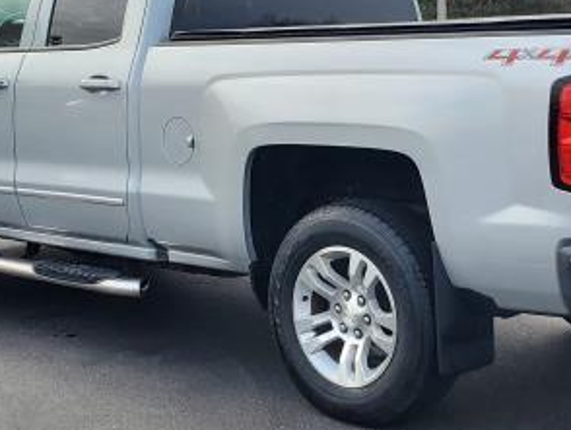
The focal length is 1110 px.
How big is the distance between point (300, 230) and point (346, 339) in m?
0.48

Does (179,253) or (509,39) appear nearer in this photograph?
(509,39)

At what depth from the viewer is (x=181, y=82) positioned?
488 centimetres

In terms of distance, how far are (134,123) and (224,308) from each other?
176 centimetres

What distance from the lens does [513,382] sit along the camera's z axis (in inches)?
201

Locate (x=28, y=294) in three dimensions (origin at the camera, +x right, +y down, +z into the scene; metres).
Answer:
(-1.58, 0.49, 6.91)

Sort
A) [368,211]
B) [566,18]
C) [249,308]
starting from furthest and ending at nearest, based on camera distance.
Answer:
[249,308]
[368,211]
[566,18]

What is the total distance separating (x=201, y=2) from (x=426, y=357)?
7.09 feet

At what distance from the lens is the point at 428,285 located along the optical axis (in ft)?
13.8

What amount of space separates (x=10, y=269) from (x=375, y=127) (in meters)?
2.46

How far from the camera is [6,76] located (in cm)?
574

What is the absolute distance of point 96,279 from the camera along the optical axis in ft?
17.4

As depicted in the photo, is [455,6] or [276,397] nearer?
[276,397]

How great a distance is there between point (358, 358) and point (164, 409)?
88 centimetres

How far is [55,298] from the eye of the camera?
6.78m

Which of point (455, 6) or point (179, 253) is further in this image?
point (455, 6)

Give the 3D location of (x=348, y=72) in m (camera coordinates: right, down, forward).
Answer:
(0.24, -0.55, 4.26)

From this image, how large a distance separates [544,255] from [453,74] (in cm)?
71

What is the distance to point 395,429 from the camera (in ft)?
14.6

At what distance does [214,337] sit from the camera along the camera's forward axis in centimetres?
590

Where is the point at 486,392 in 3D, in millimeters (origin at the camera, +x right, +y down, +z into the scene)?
(898, 788, 4955)

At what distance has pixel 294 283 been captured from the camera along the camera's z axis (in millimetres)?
4626

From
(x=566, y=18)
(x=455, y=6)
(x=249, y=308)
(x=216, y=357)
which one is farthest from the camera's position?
(x=455, y=6)
